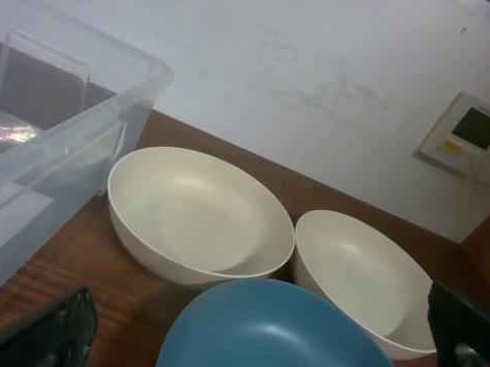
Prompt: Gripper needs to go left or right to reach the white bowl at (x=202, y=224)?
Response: left

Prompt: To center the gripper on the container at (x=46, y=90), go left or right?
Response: left

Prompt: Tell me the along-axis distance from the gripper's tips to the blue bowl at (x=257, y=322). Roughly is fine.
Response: about 143 mm

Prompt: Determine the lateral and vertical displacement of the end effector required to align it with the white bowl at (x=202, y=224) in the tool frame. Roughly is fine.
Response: left by 63 mm; down by 141 mm

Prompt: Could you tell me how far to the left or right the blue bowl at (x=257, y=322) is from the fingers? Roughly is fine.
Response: right by 3 mm

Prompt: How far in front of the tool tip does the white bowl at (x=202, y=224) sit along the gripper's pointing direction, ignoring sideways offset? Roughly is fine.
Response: about 269 mm

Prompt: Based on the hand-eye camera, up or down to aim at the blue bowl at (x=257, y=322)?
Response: down

